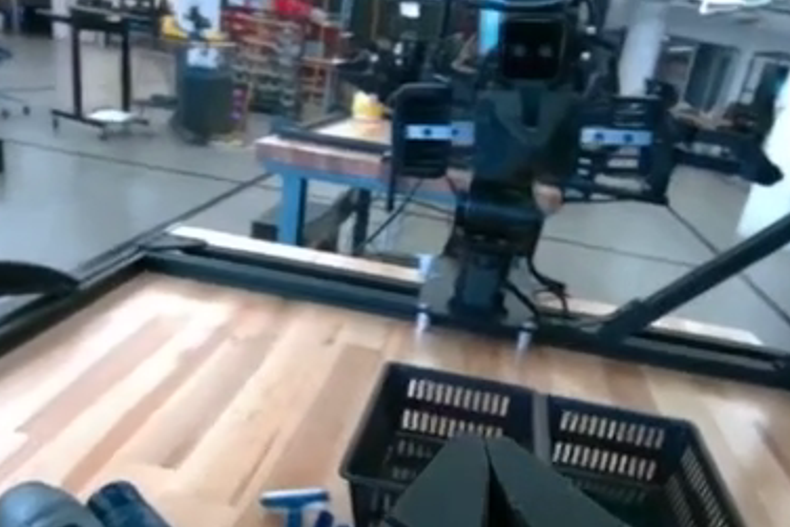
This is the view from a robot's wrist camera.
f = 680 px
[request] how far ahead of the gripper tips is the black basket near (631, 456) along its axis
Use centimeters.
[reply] 34.1 centimeters
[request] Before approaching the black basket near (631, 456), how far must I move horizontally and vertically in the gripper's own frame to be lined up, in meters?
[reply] 0.142 meters right; 0.177 meters down
